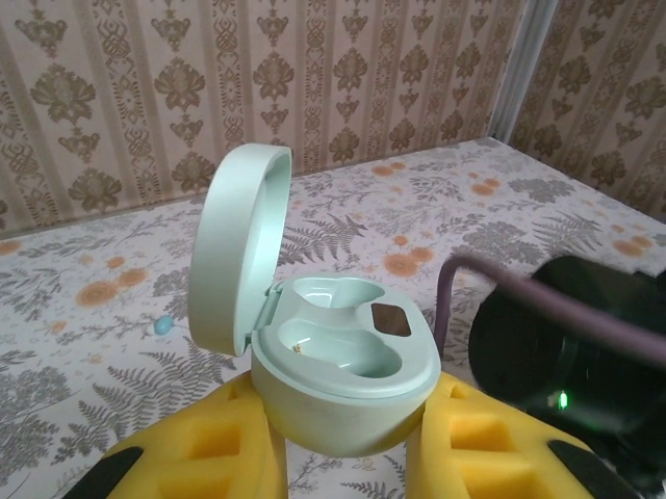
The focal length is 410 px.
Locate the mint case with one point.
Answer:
[344, 364]

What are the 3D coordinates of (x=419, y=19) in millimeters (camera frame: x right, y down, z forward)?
(146, -404, 704)

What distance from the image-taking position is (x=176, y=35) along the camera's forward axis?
52.8 cm

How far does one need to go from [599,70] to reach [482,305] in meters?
0.788

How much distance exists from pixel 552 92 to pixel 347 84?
46.0 centimetres

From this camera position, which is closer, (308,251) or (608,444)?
(608,444)

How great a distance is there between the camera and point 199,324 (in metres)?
0.073

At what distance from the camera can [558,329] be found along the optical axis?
155 mm

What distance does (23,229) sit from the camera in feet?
1.849

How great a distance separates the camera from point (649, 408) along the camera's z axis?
0.167 m

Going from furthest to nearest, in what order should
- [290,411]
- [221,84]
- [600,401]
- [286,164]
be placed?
[221,84], [600,401], [286,164], [290,411]

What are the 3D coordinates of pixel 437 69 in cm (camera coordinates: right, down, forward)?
(19.7, -35.3, 78.5)

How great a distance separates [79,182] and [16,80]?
0.466ft

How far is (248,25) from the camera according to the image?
0.567 metres

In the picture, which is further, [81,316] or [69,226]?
[69,226]

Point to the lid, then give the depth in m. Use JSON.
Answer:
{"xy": [234, 250], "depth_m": 0.064}

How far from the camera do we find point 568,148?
84.8 cm

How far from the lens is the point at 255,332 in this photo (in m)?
0.083

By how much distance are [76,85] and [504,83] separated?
824mm
